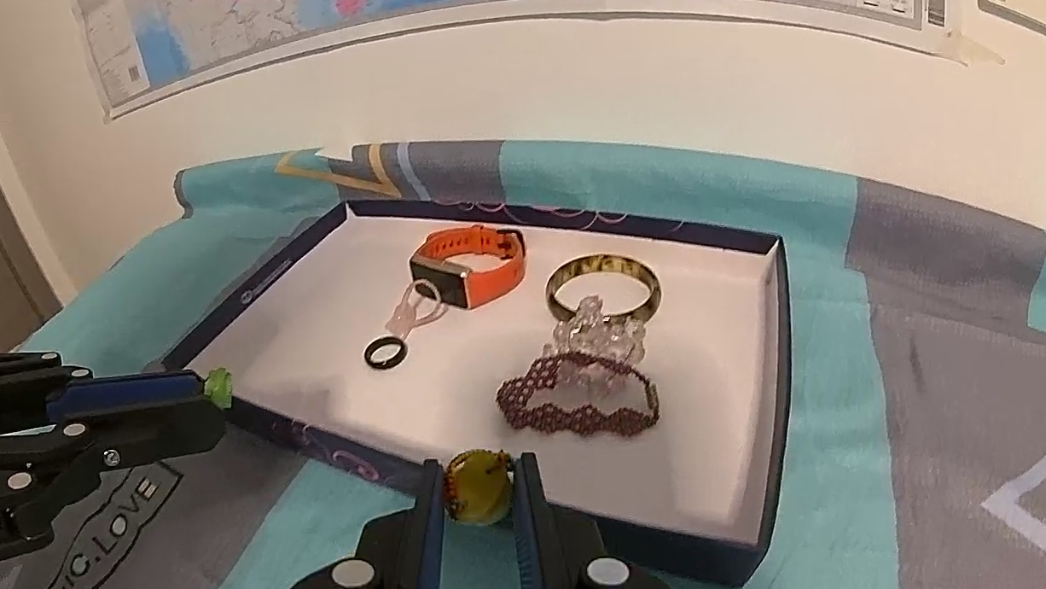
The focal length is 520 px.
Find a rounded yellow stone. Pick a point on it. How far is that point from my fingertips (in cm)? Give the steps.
Where the fingertips would meet: pixel (479, 490), depth: about 12.9 cm
Rounded yellow stone: pixel (478, 489), depth: about 12.2 cm
Ahead = object depth - fingertip depth = 12.2 - 12.9 = -0.7 cm
Right of the fingertips: about 0.0 cm
Down from the fingertips: about -0.2 cm
Straight-line distance = sqrt(ahead^2 + right^2 + down^2) = sqrt((-0.7)^2 + 0.0^2 + (-0.2)^2) = 0.7 cm
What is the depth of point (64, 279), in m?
1.113
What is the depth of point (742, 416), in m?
0.203
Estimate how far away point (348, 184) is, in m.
0.449
